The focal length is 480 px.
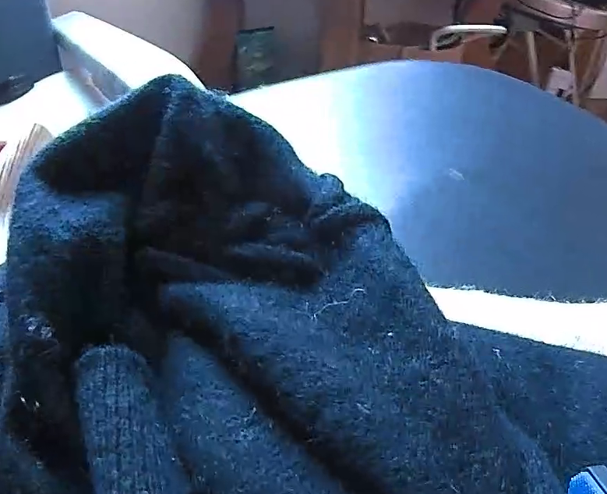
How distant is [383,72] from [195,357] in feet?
1.060

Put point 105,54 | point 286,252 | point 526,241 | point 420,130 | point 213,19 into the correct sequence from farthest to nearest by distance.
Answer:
point 213,19 > point 105,54 > point 420,130 > point 526,241 > point 286,252

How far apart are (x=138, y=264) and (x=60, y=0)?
3.192ft

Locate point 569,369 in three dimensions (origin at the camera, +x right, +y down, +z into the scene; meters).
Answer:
(0.092, 0.040, 0.143)

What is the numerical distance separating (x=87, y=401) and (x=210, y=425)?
28 mm

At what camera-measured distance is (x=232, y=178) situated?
14.3 centimetres

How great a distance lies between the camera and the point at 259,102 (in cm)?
32.6

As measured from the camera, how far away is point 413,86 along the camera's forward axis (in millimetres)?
352

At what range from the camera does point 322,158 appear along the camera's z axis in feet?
0.872

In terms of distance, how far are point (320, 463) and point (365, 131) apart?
0.232 metres

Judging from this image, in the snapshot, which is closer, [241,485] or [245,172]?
[241,485]

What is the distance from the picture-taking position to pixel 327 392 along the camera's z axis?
0.100m

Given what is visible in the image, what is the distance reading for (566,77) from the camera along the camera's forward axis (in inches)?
48.44

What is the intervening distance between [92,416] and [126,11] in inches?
41.66

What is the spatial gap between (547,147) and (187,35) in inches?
37.91

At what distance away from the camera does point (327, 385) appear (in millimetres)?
101

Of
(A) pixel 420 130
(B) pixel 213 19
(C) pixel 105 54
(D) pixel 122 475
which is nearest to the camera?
(D) pixel 122 475

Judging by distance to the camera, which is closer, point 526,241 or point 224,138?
point 224,138

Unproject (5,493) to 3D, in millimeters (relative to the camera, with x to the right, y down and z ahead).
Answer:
(-73, 53, 86)

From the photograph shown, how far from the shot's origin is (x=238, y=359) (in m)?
0.110

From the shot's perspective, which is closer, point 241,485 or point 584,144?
point 241,485

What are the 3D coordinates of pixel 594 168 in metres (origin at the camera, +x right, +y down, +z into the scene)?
(0.187, -0.058, 0.271)

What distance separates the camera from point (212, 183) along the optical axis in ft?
0.462
